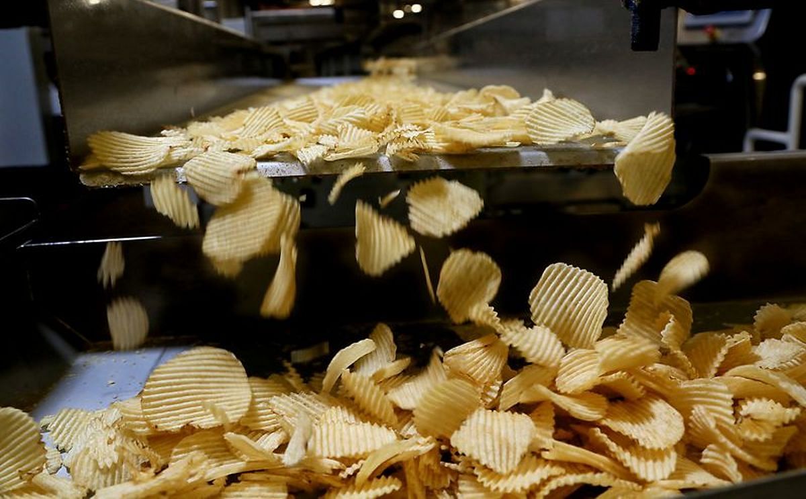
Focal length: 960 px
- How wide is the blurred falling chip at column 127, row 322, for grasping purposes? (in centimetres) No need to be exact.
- 4 centimeters
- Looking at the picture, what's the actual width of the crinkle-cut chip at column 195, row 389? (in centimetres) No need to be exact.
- Best guess: 4 centimeters.
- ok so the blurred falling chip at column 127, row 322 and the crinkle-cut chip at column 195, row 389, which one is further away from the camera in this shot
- I think the blurred falling chip.
